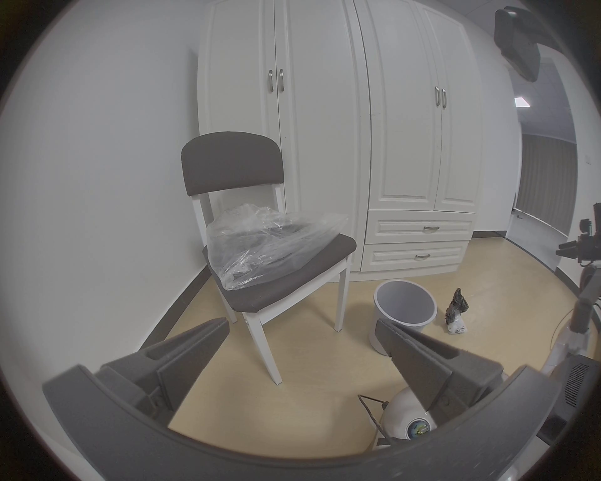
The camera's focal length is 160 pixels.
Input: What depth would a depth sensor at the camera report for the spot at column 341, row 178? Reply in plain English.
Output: The scene depth at the spot at column 341, row 178 is 695 millimetres.
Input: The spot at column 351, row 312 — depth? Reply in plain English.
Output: The spot at column 351, row 312 lies at roughly 738 millimetres from the camera.
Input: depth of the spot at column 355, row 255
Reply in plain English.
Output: In this image, the depth of the spot at column 355, row 255 is roughly 866 millimetres.
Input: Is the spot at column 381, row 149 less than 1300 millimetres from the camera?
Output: yep
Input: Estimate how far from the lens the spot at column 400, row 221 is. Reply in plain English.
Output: From the lens, the spot at column 400, row 221 is about 758 millimetres away.
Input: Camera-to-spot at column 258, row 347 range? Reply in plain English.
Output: The spot at column 258, row 347 has a depth from the camera of 338 millimetres.
